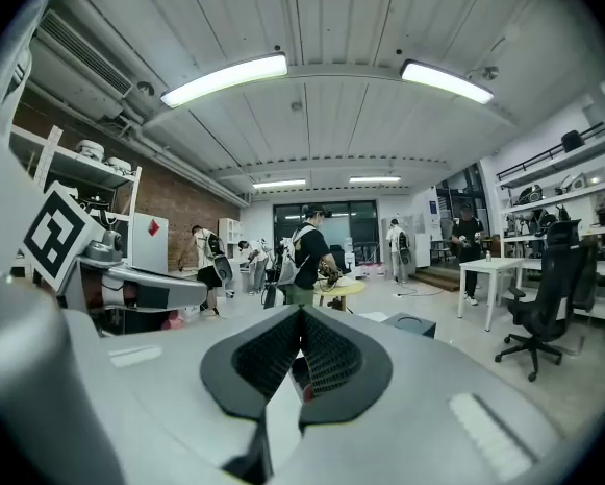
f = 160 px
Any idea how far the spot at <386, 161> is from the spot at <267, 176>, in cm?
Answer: About 284.5 centimetres.
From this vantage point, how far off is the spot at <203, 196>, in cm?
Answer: About 326.8 centimetres.
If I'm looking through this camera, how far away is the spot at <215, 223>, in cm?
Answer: About 375.2 centimetres.
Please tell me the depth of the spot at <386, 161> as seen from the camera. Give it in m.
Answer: About 2.831 metres.
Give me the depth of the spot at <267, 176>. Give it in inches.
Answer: About 148.0 inches.
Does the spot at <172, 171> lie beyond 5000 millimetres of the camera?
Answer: No.
